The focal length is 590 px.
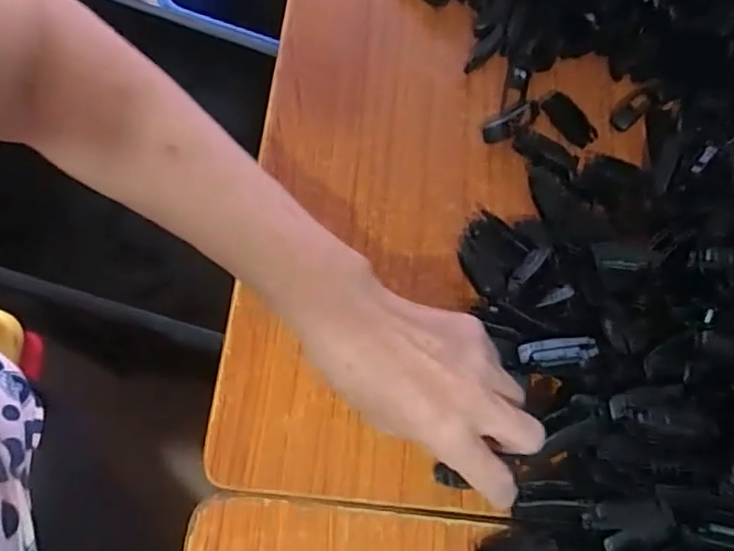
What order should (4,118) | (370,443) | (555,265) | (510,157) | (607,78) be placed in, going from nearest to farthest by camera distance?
(4,118) → (370,443) → (555,265) → (510,157) → (607,78)

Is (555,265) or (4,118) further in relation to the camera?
(555,265)

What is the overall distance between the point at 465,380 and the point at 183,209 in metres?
0.170

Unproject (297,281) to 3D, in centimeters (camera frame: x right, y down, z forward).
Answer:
(-3.6, 0.3, 30.4)

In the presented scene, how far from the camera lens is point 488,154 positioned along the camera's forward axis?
0.448 meters

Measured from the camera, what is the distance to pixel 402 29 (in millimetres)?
489

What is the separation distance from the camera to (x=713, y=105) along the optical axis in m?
0.518

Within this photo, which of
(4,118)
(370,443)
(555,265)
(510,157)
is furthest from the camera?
(510,157)

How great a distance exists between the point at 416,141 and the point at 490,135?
0.057 m

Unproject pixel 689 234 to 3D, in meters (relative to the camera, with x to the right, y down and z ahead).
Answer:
(0.231, -0.030, 0.421)

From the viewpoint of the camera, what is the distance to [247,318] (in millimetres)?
379

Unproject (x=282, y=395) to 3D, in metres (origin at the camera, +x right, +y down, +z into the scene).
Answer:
(-0.053, 0.075, 0.368)

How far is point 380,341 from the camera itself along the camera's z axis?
0.294 m

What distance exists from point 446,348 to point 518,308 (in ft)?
0.319

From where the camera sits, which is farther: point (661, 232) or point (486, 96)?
point (486, 96)

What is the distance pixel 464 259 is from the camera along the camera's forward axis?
416 millimetres

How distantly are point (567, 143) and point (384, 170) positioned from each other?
15.5 centimetres

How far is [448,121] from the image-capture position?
0.455 meters

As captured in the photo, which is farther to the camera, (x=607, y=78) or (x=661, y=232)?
(x=607, y=78)

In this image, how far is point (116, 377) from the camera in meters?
0.874

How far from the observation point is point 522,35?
48.7 cm

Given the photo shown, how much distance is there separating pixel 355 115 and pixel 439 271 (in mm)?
139

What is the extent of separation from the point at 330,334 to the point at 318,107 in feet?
0.710
